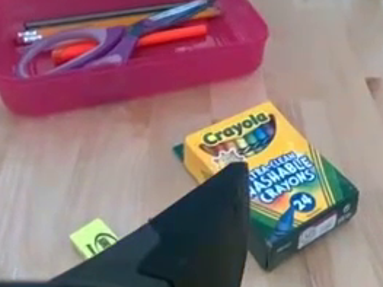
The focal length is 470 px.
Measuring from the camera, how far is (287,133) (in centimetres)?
32.4

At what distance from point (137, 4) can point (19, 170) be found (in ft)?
0.688

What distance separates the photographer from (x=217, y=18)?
470 mm

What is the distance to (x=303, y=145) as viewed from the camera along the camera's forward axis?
1.039ft

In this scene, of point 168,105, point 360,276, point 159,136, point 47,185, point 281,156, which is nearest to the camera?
point 360,276

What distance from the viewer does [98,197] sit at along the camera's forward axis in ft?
1.072

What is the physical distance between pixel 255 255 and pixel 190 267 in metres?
0.226

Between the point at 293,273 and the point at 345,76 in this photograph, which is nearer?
the point at 293,273

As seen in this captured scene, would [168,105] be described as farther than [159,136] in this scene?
Yes

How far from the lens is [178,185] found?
0.331 metres

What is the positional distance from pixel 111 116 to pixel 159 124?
0.038 m

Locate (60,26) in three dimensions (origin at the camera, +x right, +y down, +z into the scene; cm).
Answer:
(-11.3, -10.4, 44.5)

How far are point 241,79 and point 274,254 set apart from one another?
7.20 inches

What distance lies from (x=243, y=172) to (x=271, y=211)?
0.603 feet

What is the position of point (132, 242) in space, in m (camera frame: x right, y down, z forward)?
(-0.008, 0.014, 0.074)

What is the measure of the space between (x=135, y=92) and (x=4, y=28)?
0.127 meters

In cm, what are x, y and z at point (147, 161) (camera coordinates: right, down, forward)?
(-2.8, 1.2, 34.6)

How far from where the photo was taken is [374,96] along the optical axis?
1.278 ft

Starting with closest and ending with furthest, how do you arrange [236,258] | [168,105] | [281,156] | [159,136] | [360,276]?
[236,258]
[360,276]
[281,156]
[159,136]
[168,105]

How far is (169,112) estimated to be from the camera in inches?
15.02

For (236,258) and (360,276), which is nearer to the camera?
(236,258)

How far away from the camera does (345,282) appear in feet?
0.899

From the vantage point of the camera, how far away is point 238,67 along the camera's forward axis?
398 millimetres
